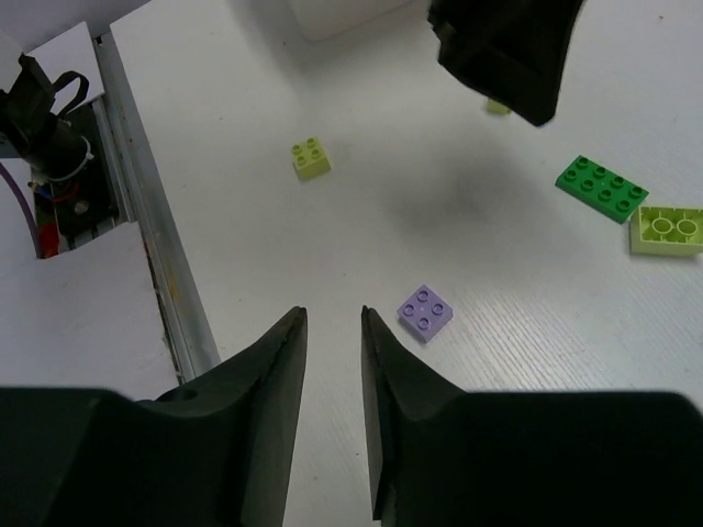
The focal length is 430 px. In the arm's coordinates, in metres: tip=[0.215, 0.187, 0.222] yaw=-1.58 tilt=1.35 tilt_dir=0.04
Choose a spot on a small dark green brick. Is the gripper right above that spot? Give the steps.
Small dark green brick: pixel (589, 181)
Spot straight below the gripper: (402, 408)
Offset right in the picture ~ 0.167 m
Offset up in the picture ~ 0.176 m
Picture right, in the arm's axes = (cos(yaw), sin(yaw)) = (cos(-1.58), sin(-1.58)) = (-0.009, -1.000)
Picture up, in the arm's axes = (-sin(yaw), cos(yaw)) = (1.000, -0.009)
Move = offset right * picture right + offset up * picture up = 0.167 * (-0.009, -1.000) + 0.176 * (1.000, -0.009) = (0.174, -0.169) m
New position = tip + move = (0.215, 0.187) + (0.174, -0.169) = (0.389, 0.018) m
Length of the move = sqrt(0.174**2 + (-0.169)**2) = 0.243 m
Lined up (within 0.02 m)? 0.243 >= 0.02, so no
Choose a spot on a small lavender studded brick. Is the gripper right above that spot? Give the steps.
Small lavender studded brick: pixel (425, 313)
Spot straight below the gripper: (402, 408)
Offset right in the picture ~ 0.023 m
Offset up in the picture ~ 0.068 m
Picture right, in the arm's axes = (cos(yaw), sin(yaw)) = (cos(-1.58), sin(-1.58)) = (-0.009, -1.000)
Picture up, in the arm's axes = (-sin(yaw), cos(yaw)) = (1.000, -0.009)
Move = offset right * picture right + offset up * picture up = 0.023 * (-0.009, -1.000) + 0.068 * (1.000, -0.009) = (0.068, -0.024) m
New position = tip + move = (0.215, 0.187) + (0.068, -0.024) = (0.283, 0.163) m
Length of the move = sqrt(0.068**2 + (-0.024)**2) = 0.072 m
Lined up (within 0.02 m)? 0.072 >= 0.02, so no
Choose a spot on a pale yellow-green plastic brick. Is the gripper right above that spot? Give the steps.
Pale yellow-green plastic brick: pixel (311, 161)
Spot straight below the gripper: (402, 408)
Offset right in the picture ~ -0.077 m
Offset up in the picture ~ 0.234 m
Picture right, in the arm's axes = (cos(yaw), sin(yaw)) = (cos(-1.58), sin(-1.58)) = (-0.009, -1.000)
Picture up, in the arm's axes = (-sin(yaw), cos(yaw)) = (1.000, -0.009)
Move = offset right * picture right + offset up * picture up = -0.077 * (-0.009, -1.000) + 0.234 * (1.000, -0.009) = (0.235, 0.075) m
New position = tip + move = (0.215, 0.187) + (0.235, 0.075) = (0.450, 0.262) m
Length of the move = sqrt(0.235**2 + 0.075**2) = 0.247 m
Lined up (within 0.02 m)? 0.247 >= 0.02, so no
